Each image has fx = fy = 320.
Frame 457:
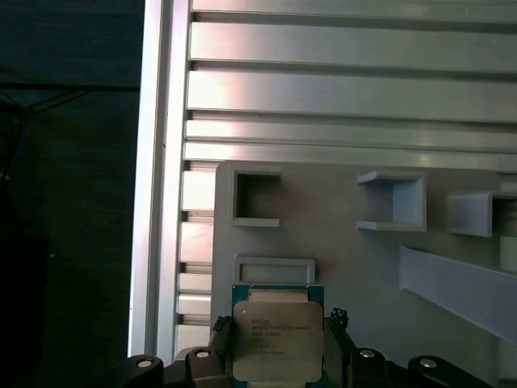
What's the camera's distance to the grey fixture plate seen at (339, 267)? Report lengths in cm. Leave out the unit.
24.2
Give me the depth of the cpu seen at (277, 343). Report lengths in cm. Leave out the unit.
15.3
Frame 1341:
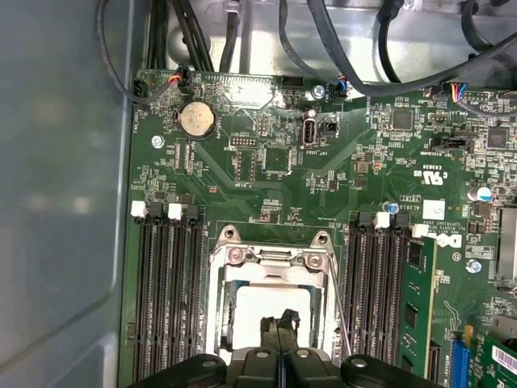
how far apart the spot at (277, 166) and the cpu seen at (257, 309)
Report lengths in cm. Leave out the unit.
8.5
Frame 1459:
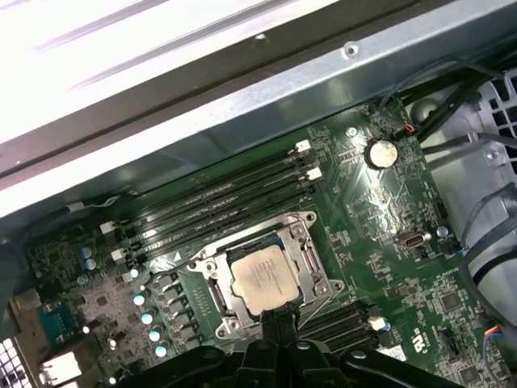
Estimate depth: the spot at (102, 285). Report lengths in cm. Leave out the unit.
24.2
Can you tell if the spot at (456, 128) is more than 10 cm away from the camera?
Yes
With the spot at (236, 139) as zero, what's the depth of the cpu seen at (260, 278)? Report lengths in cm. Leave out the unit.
4.7
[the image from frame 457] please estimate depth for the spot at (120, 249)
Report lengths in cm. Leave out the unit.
106.5
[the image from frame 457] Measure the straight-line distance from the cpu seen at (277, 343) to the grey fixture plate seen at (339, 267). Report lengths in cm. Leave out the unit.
10.4
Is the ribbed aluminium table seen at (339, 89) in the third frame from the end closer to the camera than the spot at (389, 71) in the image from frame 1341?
No
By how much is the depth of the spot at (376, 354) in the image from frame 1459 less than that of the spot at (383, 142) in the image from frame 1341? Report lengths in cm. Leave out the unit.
8.6
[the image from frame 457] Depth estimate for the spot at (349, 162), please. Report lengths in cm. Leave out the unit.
25.0
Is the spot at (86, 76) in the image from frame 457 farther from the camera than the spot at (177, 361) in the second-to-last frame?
Yes
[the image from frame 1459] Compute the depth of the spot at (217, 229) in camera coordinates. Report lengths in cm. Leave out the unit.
23.9
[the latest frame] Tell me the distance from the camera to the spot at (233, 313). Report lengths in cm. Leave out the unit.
24.0
